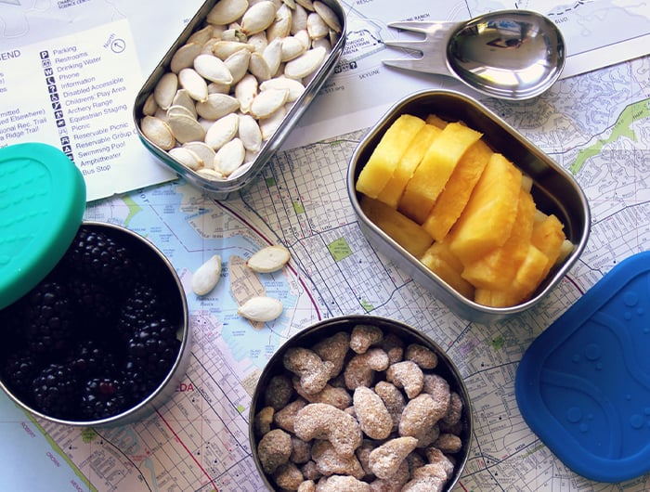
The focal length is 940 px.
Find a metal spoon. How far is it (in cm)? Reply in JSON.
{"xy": [489, 53], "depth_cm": 42.8}
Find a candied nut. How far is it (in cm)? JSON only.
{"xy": [329, 427], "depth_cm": 37.3}
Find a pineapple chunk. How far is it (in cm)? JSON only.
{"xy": [487, 212], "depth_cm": 37.2}
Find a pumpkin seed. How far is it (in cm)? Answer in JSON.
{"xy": [261, 309], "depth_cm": 41.0}
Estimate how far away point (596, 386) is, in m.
0.405
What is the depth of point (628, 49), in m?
0.432
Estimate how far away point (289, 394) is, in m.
0.393
